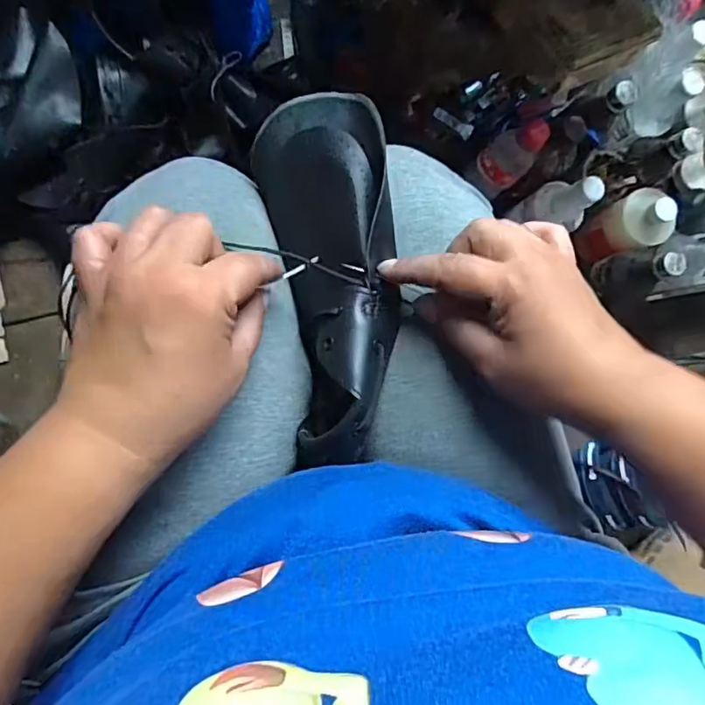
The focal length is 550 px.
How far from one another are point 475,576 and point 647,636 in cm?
5.8

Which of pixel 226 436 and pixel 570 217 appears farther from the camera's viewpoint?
pixel 570 217

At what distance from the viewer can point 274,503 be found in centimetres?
27.4

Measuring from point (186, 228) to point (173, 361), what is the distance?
0.216 ft

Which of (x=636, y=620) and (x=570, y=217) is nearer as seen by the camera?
(x=636, y=620)

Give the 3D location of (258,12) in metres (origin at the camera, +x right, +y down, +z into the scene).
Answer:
(-0.123, -0.444, 0.719)

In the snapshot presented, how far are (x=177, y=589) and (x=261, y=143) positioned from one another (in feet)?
0.829

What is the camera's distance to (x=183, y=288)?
241 mm

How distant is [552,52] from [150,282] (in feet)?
1.343

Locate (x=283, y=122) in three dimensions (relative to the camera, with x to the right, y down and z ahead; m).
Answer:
(-0.041, -0.139, 0.333)

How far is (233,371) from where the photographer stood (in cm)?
26.7

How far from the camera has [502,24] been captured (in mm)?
492

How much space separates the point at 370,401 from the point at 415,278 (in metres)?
0.071

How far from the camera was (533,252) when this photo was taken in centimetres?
27.6

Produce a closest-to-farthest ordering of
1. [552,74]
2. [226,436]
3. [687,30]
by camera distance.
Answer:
[226,436] < [552,74] < [687,30]

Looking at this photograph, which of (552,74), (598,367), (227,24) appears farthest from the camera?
(227,24)

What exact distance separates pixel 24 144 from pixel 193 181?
37.3 cm

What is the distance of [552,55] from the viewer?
18.40 inches

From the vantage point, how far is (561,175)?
2.305 ft

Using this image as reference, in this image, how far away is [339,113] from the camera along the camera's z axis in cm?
33.4

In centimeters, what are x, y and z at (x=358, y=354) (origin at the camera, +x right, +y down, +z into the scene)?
(0.3, 0.1, 30.4)

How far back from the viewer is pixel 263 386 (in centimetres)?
31.6

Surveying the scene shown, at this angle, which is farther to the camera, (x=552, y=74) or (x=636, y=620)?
(x=552, y=74)
